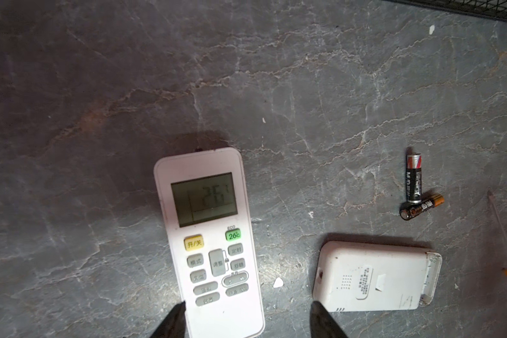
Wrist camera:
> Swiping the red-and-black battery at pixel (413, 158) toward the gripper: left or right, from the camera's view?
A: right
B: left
B
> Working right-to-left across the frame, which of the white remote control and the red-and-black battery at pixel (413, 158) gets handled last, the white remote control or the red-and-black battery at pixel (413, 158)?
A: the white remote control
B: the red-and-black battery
A
